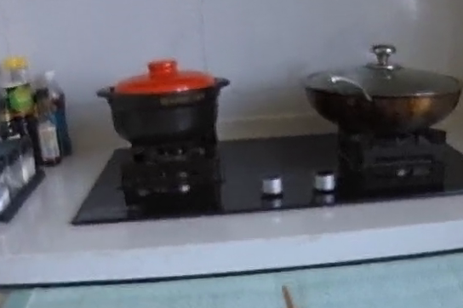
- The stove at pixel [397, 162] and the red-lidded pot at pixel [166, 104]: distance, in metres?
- 0.439 metres
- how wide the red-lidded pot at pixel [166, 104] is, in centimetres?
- 20.1 centimetres
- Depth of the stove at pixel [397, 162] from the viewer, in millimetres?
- 969 millimetres
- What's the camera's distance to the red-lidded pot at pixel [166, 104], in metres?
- 0.902 metres
